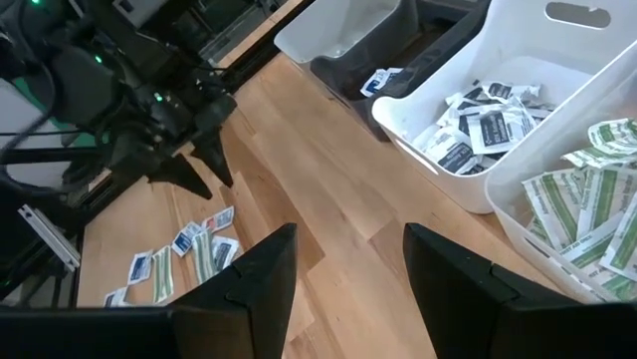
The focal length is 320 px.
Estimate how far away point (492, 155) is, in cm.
29.1
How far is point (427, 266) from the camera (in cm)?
8.5
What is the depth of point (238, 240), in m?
0.43
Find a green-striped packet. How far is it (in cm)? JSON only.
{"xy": [551, 188], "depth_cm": 23.6}
